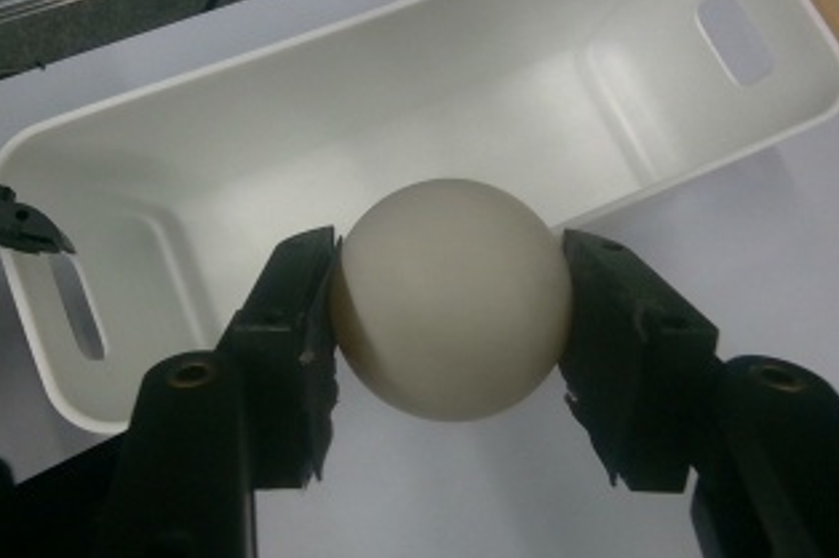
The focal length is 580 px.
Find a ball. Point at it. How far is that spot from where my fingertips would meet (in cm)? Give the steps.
Where the fingertips would meet: at (435, 279), depth ≈ 11.2 cm
Ball: at (450, 279), depth ≈ 9.1 cm
Ahead = object depth - fingertip depth = 9.1 - 11.2 = -2.1 cm
Right of the fingertips ≈ 0.1 cm
Down from the fingertips ≈ -0.1 cm
Total distance = √(ahead² + right² + down²) = √((-2.1)² + 0.1² + (-0.1)²) = 2.1 cm
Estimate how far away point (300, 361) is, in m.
0.077
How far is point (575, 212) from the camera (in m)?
0.281
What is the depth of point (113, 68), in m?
0.293
